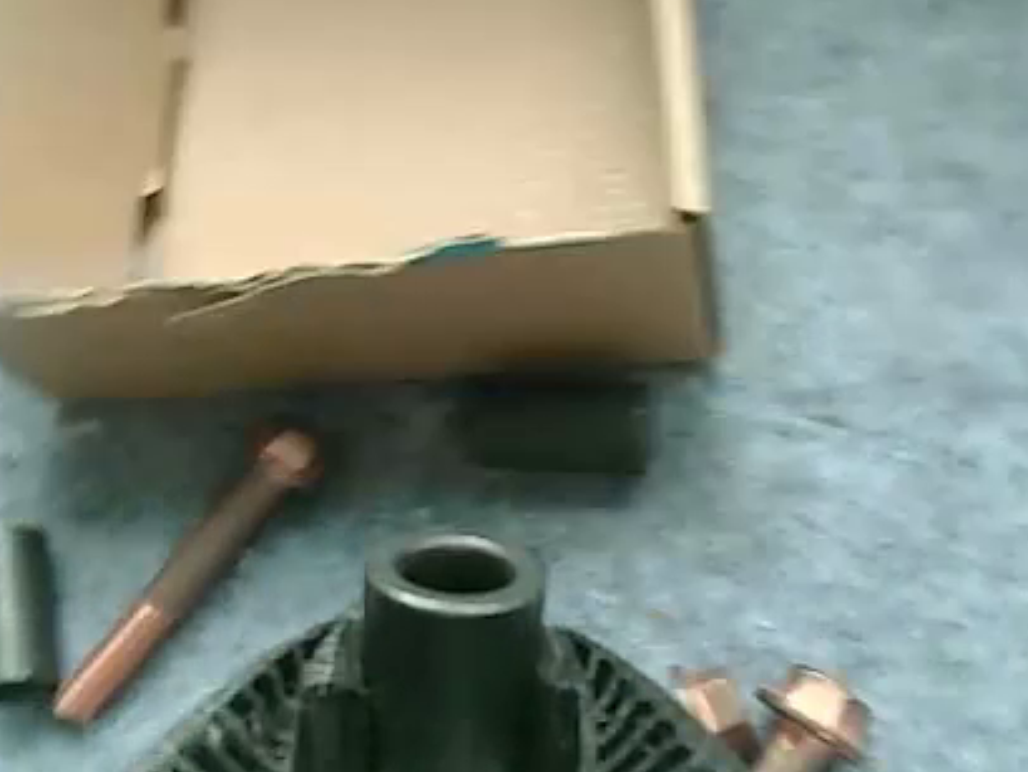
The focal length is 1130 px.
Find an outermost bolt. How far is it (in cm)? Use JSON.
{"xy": [818, 733], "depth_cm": 18.3}
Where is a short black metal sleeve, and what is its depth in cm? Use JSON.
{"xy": [8, 574], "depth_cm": 22.9}
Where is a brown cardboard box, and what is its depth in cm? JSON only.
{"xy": [287, 109], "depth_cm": 27.2}
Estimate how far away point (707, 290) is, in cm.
20.7
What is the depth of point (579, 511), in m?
0.221
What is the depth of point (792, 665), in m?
0.192
